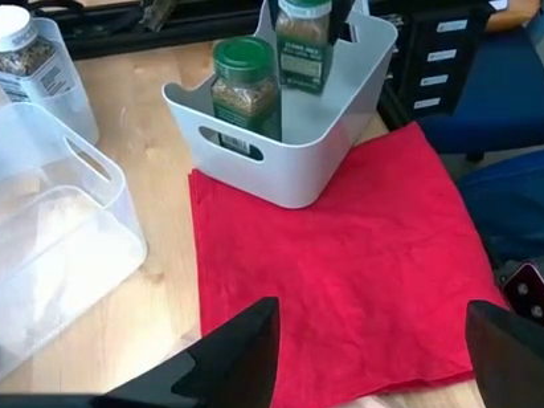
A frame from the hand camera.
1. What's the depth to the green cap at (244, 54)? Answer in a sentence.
Seen from the camera, the green cap at (244, 54) lies at a depth of 31 centimetres.
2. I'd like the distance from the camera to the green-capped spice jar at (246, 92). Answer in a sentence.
The estimated depth of the green-capped spice jar at (246, 92) from the camera is 32 centimetres.
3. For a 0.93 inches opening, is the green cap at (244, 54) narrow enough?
no
